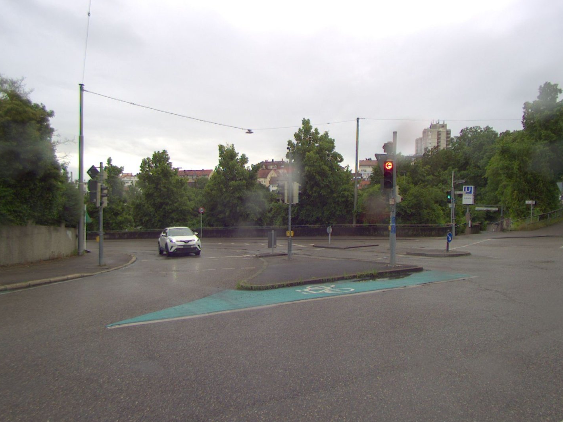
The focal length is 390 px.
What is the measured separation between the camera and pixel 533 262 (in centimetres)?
1281

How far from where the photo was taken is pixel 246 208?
127 feet

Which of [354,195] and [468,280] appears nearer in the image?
[468,280]

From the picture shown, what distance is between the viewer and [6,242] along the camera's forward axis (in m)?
14.0

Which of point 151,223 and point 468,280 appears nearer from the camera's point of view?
point 468,280

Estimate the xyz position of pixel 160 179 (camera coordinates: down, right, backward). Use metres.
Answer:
(-3.45, -13.72, -43.48)

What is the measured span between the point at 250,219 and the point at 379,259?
26.6 meters

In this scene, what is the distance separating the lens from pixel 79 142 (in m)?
20.5

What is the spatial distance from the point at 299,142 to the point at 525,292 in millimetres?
28419

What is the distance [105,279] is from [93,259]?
6.82 metres

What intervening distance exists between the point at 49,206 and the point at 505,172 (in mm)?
36536

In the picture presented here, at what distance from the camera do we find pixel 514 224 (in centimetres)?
3068

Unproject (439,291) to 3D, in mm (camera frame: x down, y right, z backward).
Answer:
(1581, 3214, -8192)

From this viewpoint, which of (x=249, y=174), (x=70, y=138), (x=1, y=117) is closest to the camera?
(x=1, y=117)

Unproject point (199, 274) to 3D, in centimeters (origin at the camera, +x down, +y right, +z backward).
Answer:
(175, -235, -1103)

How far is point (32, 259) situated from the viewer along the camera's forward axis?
15370mm

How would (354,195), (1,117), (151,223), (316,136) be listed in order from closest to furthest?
(1,117) < (354,195) < (316,136) < (151,223)

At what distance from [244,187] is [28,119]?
87.6ft

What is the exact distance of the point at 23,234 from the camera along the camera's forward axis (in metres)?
14.8

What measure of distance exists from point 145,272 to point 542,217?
1244 inches

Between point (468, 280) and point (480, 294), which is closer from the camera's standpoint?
point (480, 294)

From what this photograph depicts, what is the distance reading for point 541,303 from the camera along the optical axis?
705 cm

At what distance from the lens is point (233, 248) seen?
2156 centimetres
